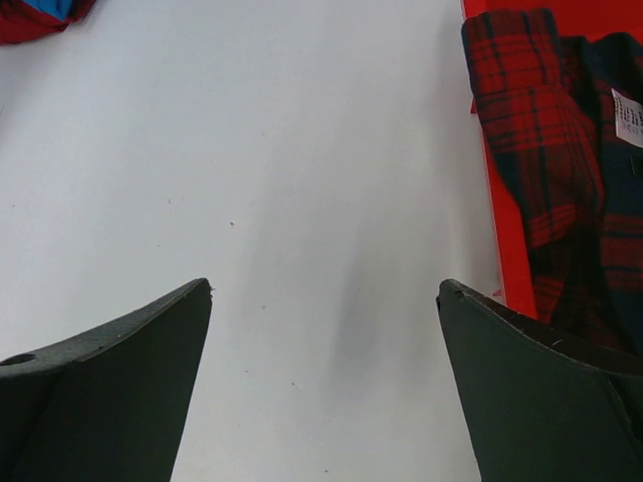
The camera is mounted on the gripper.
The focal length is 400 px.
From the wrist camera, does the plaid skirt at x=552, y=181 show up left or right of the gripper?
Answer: right
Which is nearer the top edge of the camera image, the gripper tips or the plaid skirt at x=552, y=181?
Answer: the plaid skirt at x=552, y=181
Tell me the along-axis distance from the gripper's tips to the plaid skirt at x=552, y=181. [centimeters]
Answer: 7.7 cm
